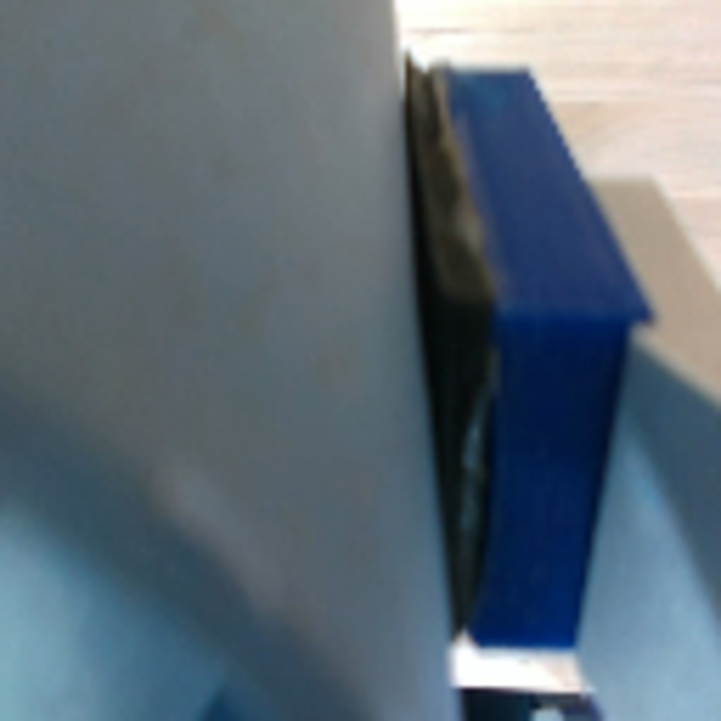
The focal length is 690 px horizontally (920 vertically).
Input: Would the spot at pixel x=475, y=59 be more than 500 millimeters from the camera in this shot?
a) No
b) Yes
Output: a
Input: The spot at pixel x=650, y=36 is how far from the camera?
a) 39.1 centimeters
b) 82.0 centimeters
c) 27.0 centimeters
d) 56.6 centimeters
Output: c
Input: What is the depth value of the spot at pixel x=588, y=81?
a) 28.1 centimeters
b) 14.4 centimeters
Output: a
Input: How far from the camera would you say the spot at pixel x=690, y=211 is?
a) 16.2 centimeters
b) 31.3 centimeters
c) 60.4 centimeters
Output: b
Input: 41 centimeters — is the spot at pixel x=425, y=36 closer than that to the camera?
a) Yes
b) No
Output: a
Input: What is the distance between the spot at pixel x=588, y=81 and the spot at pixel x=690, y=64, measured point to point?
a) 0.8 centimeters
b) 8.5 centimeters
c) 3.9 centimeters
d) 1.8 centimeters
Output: c
